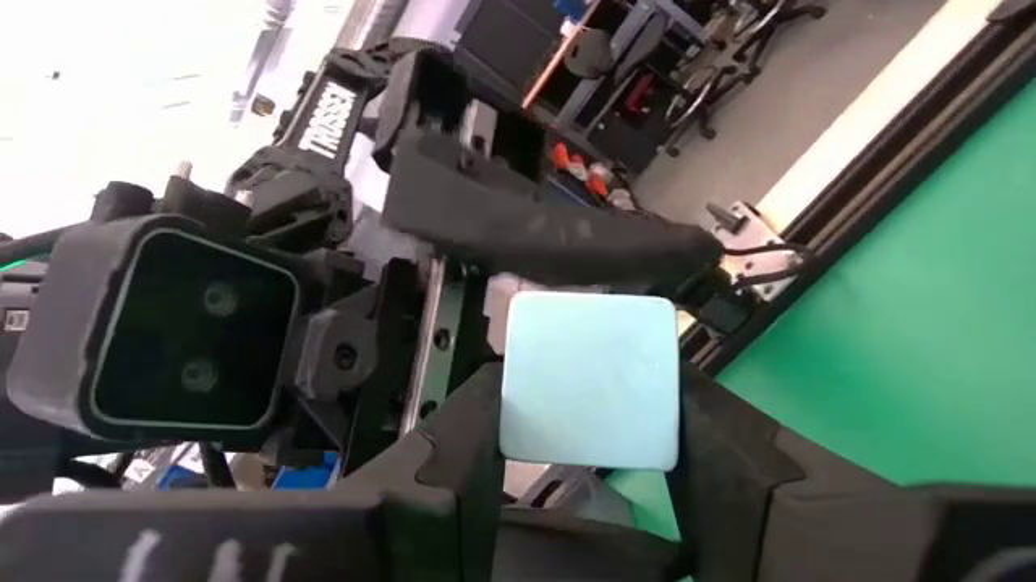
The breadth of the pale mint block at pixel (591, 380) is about 3.0 centimeters.
